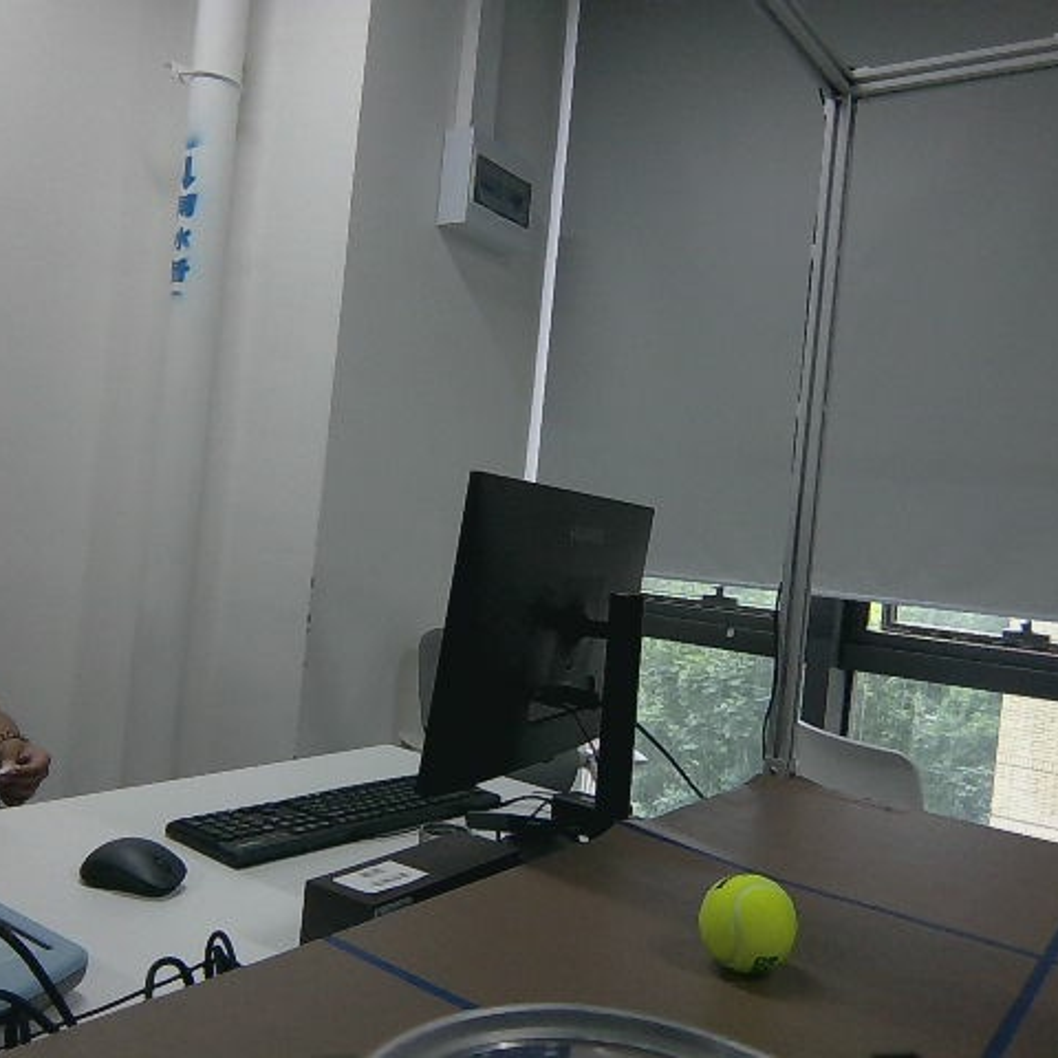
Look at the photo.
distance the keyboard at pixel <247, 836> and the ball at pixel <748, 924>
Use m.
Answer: About 0.652 meters, straight-line.
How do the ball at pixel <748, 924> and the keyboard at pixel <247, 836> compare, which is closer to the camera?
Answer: It's the ball.
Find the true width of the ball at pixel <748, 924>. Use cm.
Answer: Something like 6.8 centimeters.
